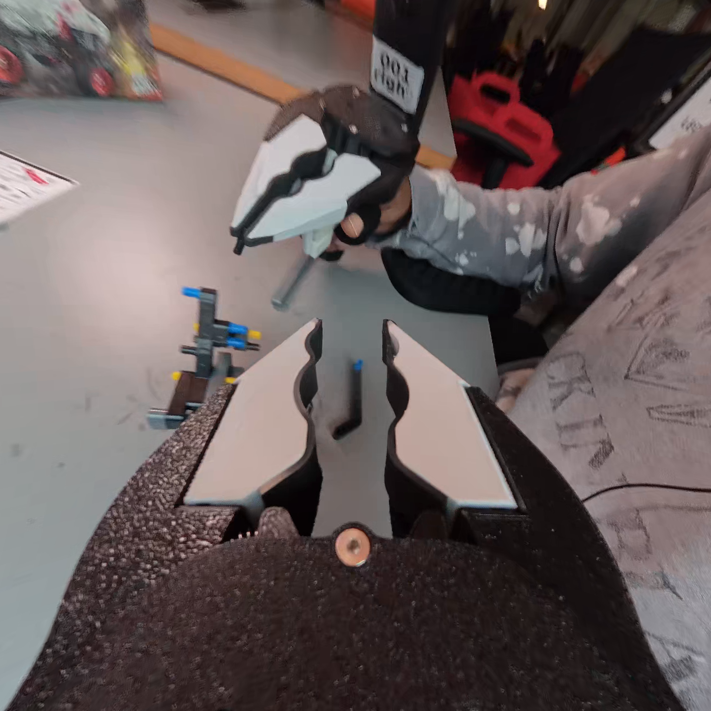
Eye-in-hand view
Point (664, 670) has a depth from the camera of 13.2 cm.
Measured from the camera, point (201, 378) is 16.9 cm away.
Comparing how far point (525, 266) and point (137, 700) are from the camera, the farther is point (525, 266).
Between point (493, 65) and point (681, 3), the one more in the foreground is point (493, 65).
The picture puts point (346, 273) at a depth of 32.6 cm.
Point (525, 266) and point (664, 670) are 32.9 cm apart.
